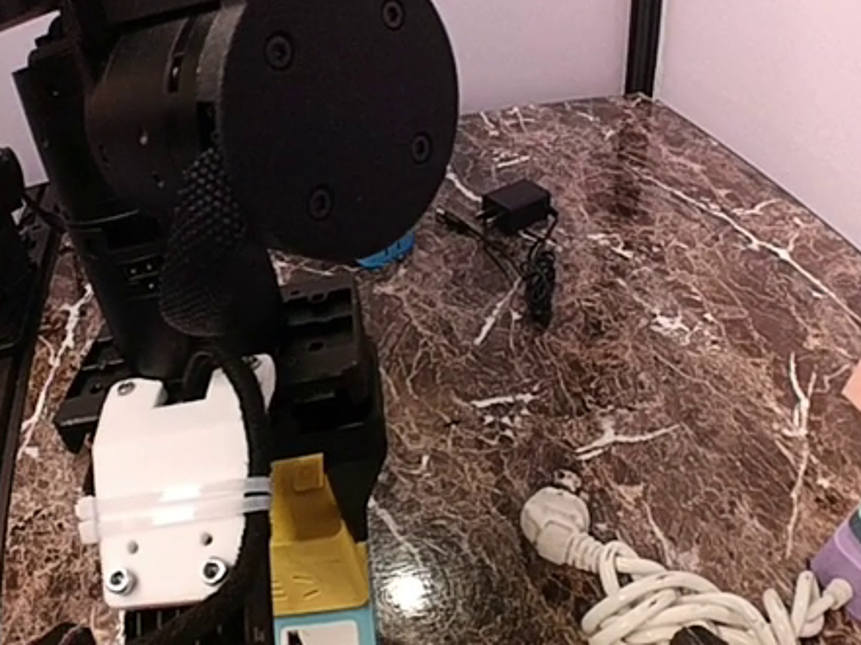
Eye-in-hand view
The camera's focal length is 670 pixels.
(1) If someone said the white plug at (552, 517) is farther from the camera than the black adapter, would they be right or wrong? Format: JSON
Solution: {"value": "wrong"}
(2) Pulled directly away from the camera, would the white plug lead the way ahead of the black adapter? Format: JSON
Solution: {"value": "no"}
